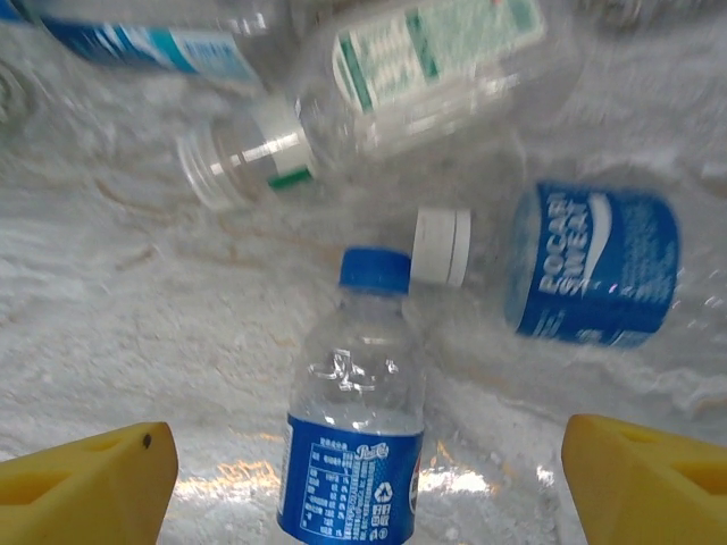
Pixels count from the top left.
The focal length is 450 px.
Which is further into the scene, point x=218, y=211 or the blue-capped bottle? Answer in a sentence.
Given point x=218, y=211 and the blue-capped bottle, the farther one from the lens is point x=218, y=211.
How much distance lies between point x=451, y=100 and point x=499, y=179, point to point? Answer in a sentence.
Point x=451, y=100 and point x=499, y=179 are 6.3 cm apart.
